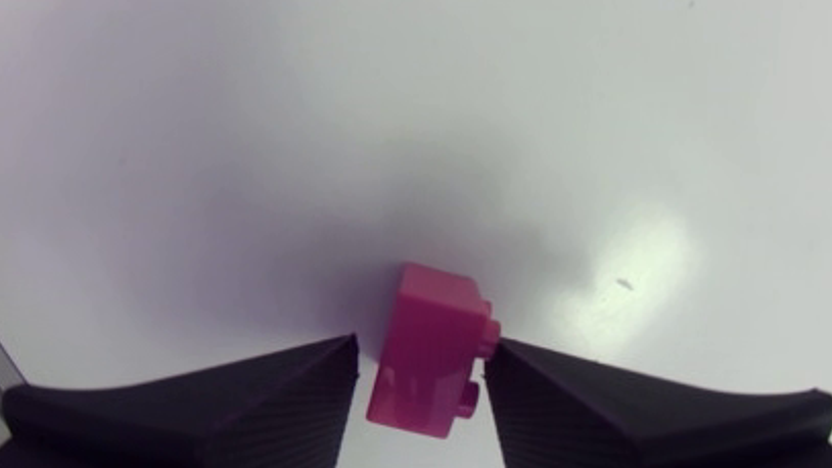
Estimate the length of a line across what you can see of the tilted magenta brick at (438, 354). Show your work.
True span ≈ 1.9 cm
Edges: (386, 341), (473, 363)
Span in pixels = sqrt((473 - 386)^2 + (363 - 341)^2) = 90 px
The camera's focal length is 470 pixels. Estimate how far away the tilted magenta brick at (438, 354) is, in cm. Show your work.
Distance from the camera = focal length * true span / span in pixels = 470 * 1.9 / 90 = 9.9 cm
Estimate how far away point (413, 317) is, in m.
0.096
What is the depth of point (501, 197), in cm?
12.2
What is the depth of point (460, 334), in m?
0.096
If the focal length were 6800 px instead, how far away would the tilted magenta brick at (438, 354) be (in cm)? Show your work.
Distance from the camera = focal length * true span / span in pixels = 6800 * 1.9 / 90 = 143.6 cm
